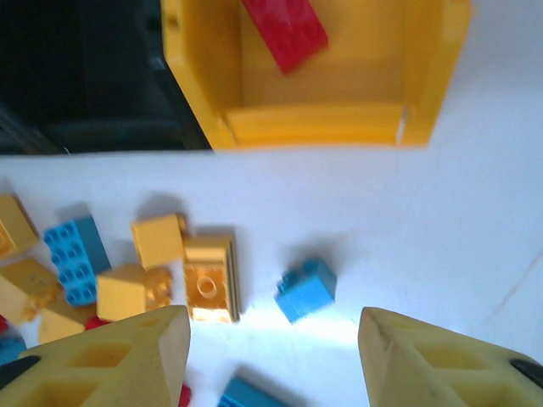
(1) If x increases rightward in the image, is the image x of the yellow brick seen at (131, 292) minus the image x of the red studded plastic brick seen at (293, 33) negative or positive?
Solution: negative
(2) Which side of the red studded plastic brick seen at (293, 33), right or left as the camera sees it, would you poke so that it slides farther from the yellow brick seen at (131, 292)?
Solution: left
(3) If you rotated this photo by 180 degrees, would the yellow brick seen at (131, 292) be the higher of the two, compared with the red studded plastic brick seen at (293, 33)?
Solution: yes
